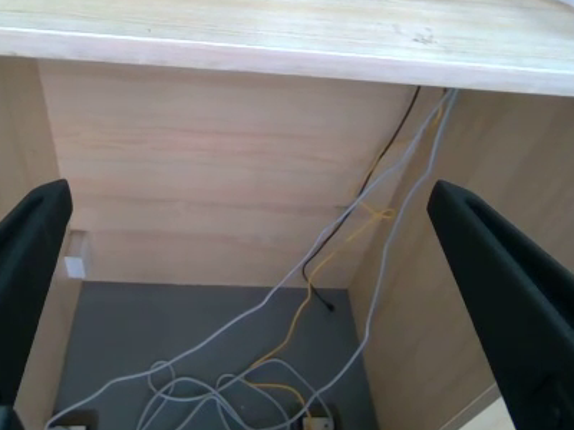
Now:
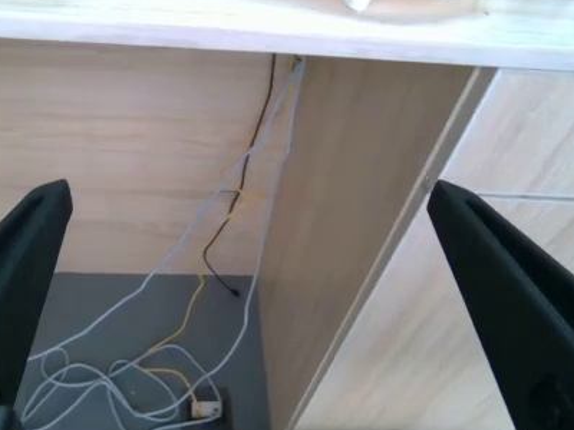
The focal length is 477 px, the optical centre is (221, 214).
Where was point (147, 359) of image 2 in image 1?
[252, 373]
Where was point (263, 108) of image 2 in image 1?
[398, 126]
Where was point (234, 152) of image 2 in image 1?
[357, 170]
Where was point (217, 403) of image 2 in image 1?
[328, 420]
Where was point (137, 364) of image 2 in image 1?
[243, 379]
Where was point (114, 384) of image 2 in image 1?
[224, 399]
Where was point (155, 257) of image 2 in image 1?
[252, 270]
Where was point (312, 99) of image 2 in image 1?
[466, 120]
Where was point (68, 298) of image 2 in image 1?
[164, 311]
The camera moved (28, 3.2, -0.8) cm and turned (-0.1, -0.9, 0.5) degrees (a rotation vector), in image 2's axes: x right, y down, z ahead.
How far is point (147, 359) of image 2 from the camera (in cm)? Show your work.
Same point in image 1: (252, 373)
Lens distortion: small
Without the rotation = (252, 373) rotated by (0.1, 0.9, -0.5) degrees = (261, 372)
Parallax in x = 261 - 147 = 114 px
Pixels from centre = 261 - 221 = 40 px
Depth = (focal length · move right - pixels from centre · move ahead) / parallax = (477 · 28 - 40 · (-0.8)) / 114 = (13356 - (-32)) / 114 = 13388 / 114 = 117.4 cm
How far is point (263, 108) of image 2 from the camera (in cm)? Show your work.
Same point in image 1: (398, 126)
Lens distortion: small
Without the rotation = (398, 126) rotated by (0.1, 0.9, -0.5) degrees = (406, 123)
Parallax in x = 406 - 263 = 143 px
Pixels from centre = 406 - 221 = 185 px
Depth = (focal length · move right - pixels from centre · move ahead) / parallax = (477 · 28 - 185 · (-0.8)) / 143 = (13356 - (-148)) / 143 = 13504 / 143 = 94.4 cm
